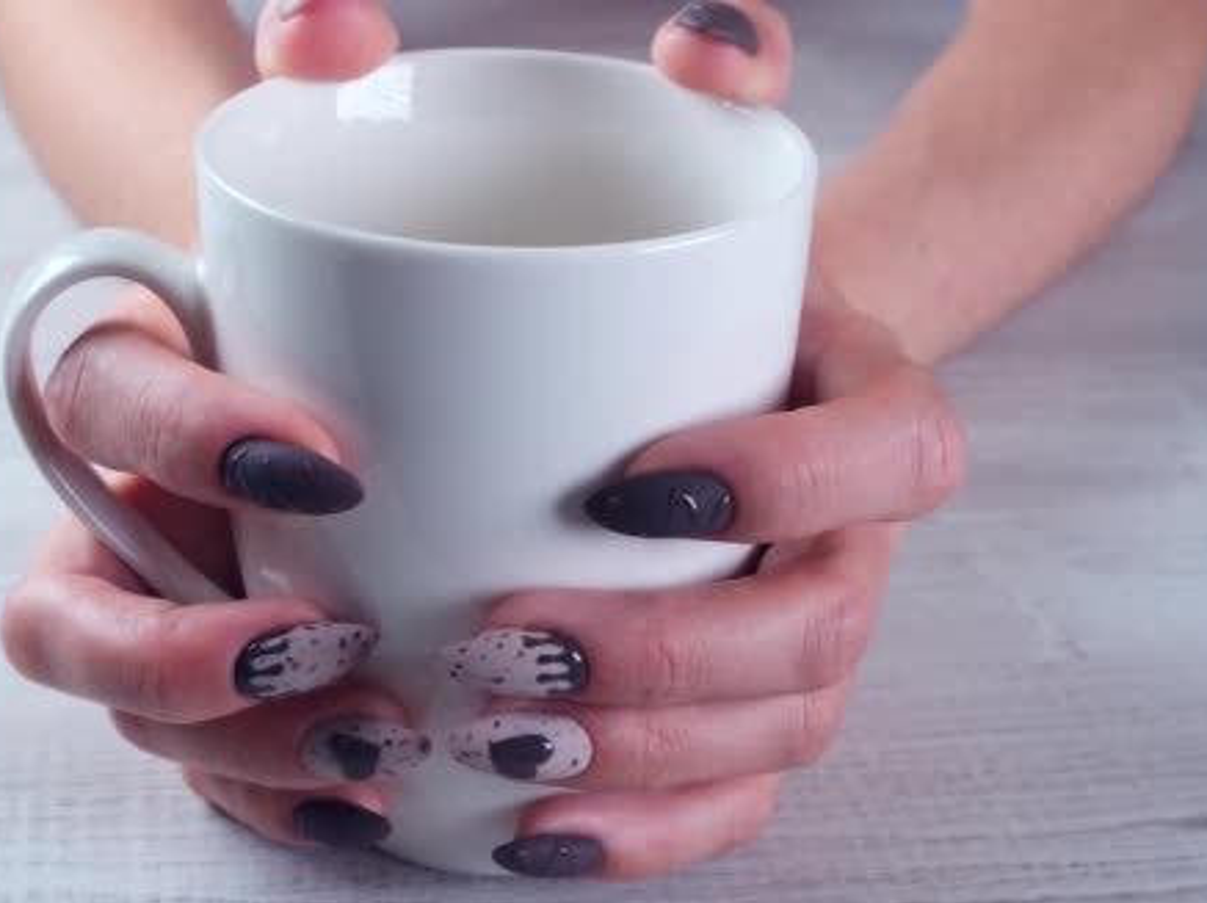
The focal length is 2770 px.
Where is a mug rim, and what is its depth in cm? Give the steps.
Pixel: (487, 252)
Edges: (200, 175), (813, 175)
Size in pixels = 813 - 200 = 613 px
True size ≈ 8.7 cm
Distance = focal length * true size / size in pixels = 2770 * 8.7 / 613 = 39.3 cm
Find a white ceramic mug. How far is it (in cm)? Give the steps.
Pixel: (462, 343)
Edges: (219, 597), (678, 89)
Size in pixels = sqrt((678 - 219)^2 + (597 - 89)^2) = 685 px
True size ≈ 9.7 cm
Distance = focal length * true size / size in pixels = 2770 * 9.7 / 685 = 39.2 cm
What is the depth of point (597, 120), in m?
0.44
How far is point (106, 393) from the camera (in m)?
0.42
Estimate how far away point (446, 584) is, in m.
0.40
